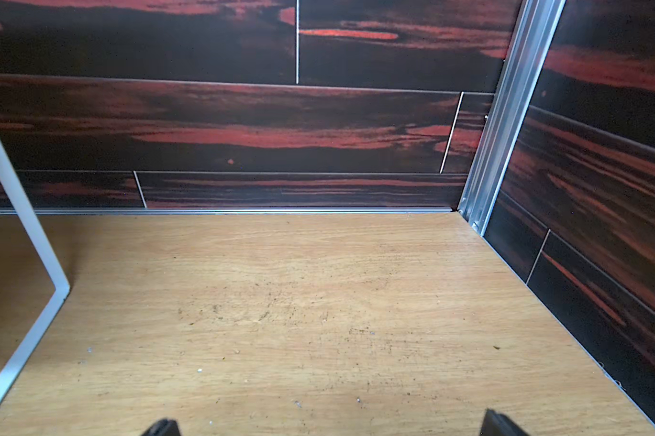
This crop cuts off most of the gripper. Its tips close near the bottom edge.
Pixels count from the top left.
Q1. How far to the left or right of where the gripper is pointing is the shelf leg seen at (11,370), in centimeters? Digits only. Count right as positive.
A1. -23.0

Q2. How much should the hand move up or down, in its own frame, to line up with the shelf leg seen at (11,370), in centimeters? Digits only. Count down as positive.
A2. 9.0

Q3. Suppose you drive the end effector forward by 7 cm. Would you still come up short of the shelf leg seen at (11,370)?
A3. yes

